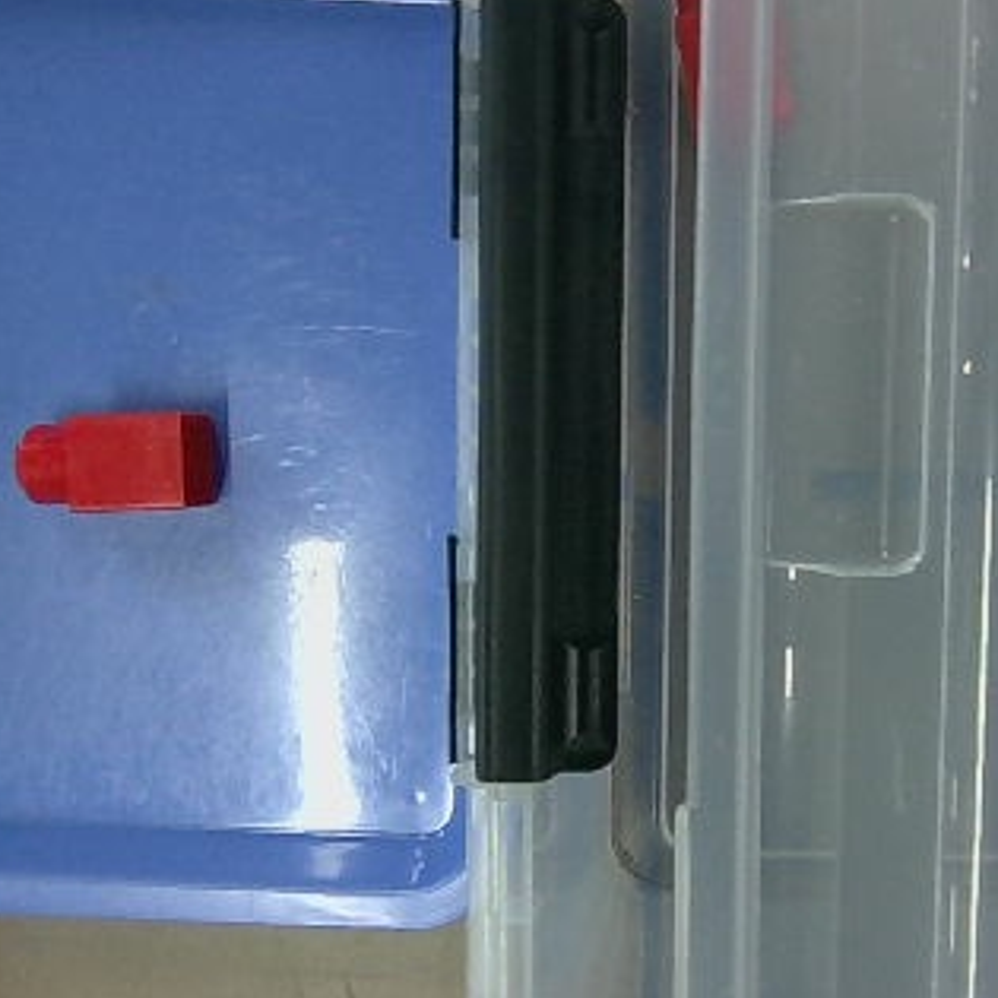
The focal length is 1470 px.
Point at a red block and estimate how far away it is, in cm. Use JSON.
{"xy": [156, 460], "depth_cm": 46.6}
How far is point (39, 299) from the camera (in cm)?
49.5
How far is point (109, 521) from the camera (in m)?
0.499
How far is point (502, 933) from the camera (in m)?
0.336
